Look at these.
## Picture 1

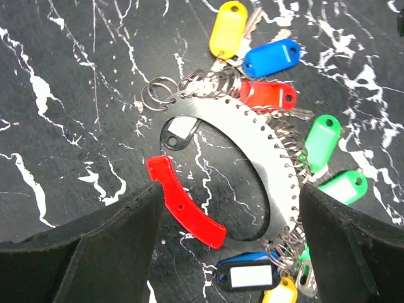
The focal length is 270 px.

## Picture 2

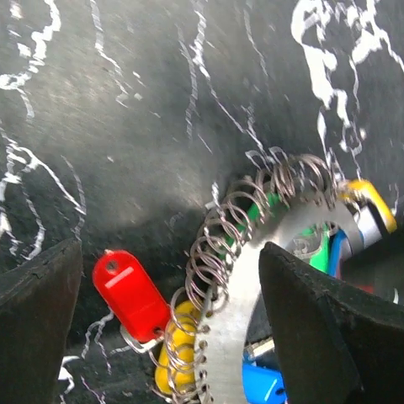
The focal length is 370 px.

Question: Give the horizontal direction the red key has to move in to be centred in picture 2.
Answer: Right.

